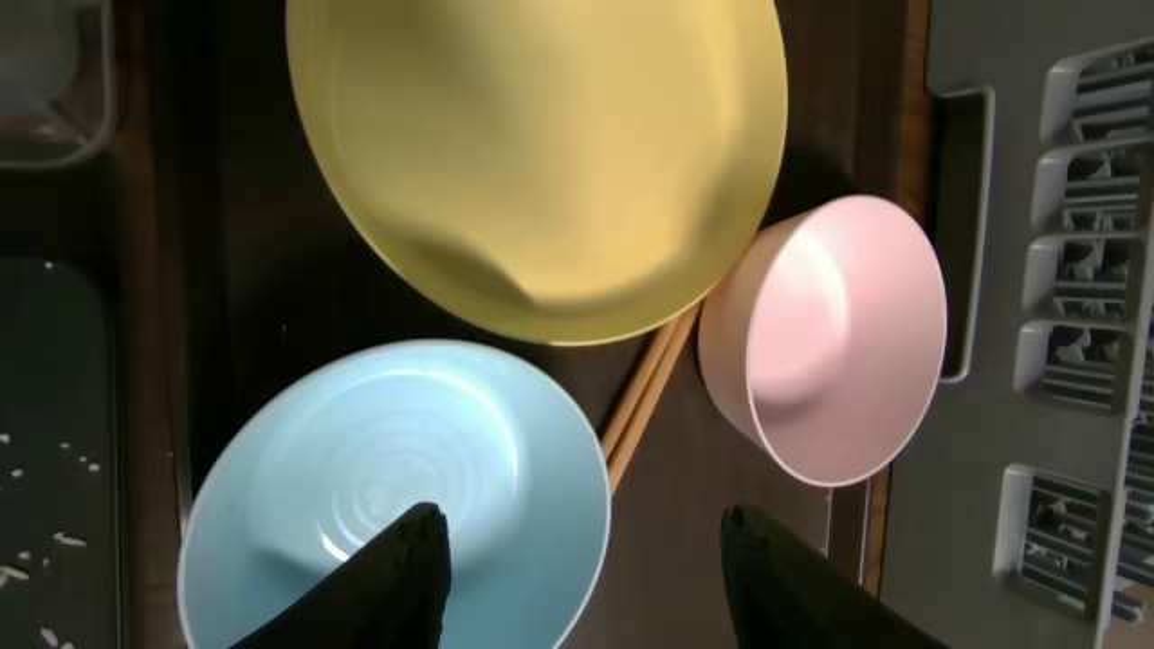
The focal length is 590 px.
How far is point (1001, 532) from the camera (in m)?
0.290
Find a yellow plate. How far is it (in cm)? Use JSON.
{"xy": [547, 134], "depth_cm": 21.5}
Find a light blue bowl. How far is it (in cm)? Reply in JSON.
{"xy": [430, 420], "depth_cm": 20.5}
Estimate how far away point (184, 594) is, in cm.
13.7
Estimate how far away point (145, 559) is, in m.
0.175
